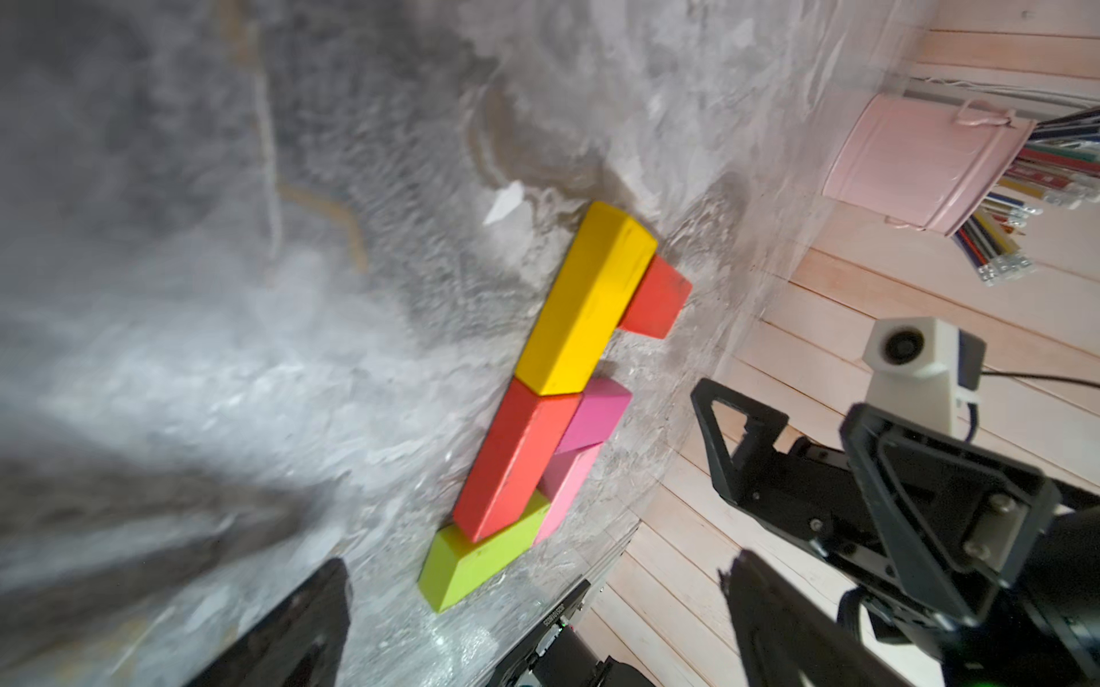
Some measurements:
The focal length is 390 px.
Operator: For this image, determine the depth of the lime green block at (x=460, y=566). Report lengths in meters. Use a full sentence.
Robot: The lime green block at (x=460, y=566) sits 0.145 m from the camera.
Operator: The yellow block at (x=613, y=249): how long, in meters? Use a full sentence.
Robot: Based on the photo, the length of the yellow block at (x=613, y=249) is estimated at 0.059 m.
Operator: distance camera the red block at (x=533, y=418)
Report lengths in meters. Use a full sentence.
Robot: The red block at (x=533, y=418) is at a depth of 0.130 m.
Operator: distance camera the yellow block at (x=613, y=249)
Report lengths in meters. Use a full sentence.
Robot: The range from the camera to the yellow block at (x=613, y=249) is 0.115 m.
